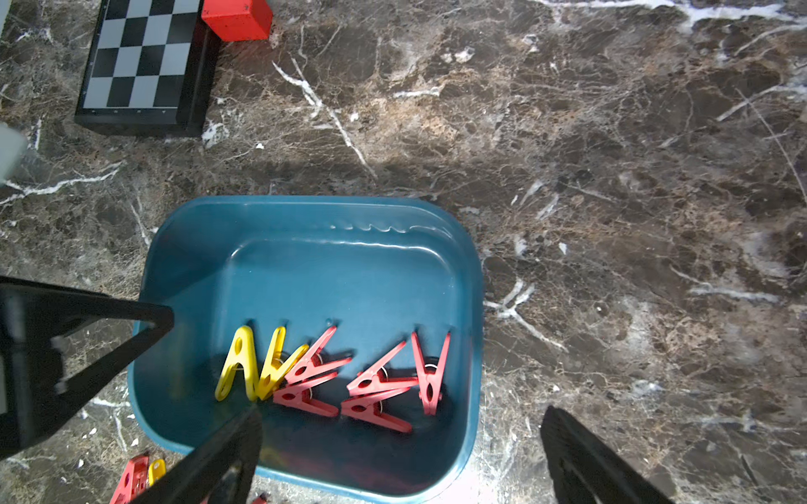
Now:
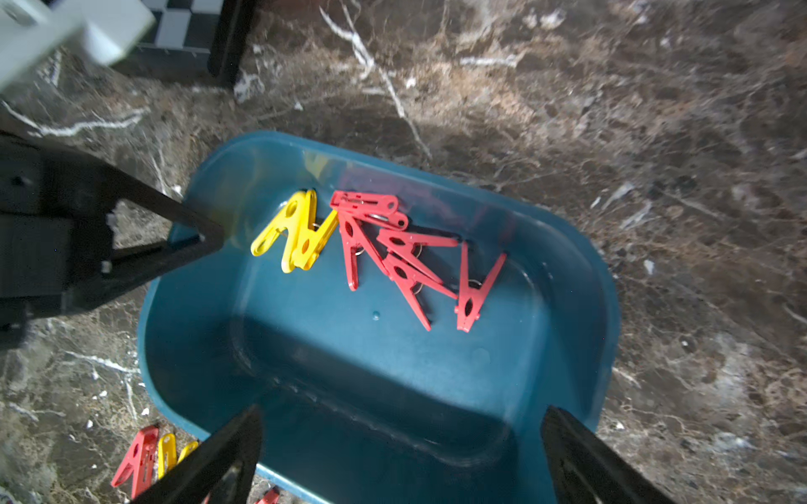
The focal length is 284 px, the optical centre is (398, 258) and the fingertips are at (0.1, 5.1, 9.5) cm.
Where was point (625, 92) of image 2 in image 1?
[527, 107]
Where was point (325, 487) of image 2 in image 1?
[315, 471]
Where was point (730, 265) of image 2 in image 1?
[626, 238]
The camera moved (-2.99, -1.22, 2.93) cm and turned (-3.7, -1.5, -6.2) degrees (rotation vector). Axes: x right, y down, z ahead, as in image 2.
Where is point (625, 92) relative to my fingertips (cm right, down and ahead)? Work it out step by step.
In image 1: (527, 107)
Lens distortion: small
With the camera's turn undone = (527, 107) rotated by (3.7, 1.5, 6.2) degrees = (558, 97)
Shift in x = 558 - 625 = -67 px
Pixels from centre = 558 - 398 = 160 px
Depth = (focal length · move right - pixels from centre · move ahead) / shift = (284 · (-2.99) - 160 · 2.93) / (-67) = (-849.16 - 468.8) / (-67) = -1317.96 / (-67) = 19.7 cm
Right of the camera ≈ 15.8 cm
Down from the camera ≈ -10.8 cm
From the fingertips = (right, down, depth) - fingertips = (15.8, -10.8, 19.7) - (0.1, 5.1, 9.5) = (15.7, -15.9, 10.2) cm
Between the fingers? no
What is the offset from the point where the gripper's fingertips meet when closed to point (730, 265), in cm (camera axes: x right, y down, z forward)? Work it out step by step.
In image 1: (626, 238)
Lens distortion: small
With the camera's turn undone = (626, 238) rotated by (3.7, 1.5, 6.2) degrees = (641, 245)
Shift in x = 641 - 730 = -89 px
Pixels from centre = 641 - 398 = 243 px
Depth = (focal length · move right - pixels from centre · move ahead) / shift = (284 · (-2.99) - 243 · 2.93) / (-89) = (-849.16 - 711.99) / (-89) = -1561.15 / (-89) = 17.5 cm
Right of the camera ≈ 20.6 cm
Down from the camera ≈ 0.3 cm
From the fingertips = (right, down, depth) - fingertips = (20.6, 0.3, 17.5) - (0.1, 5.1, 9.5) = (20.5, -4.8, 8.0) cm
Between the fingers? no
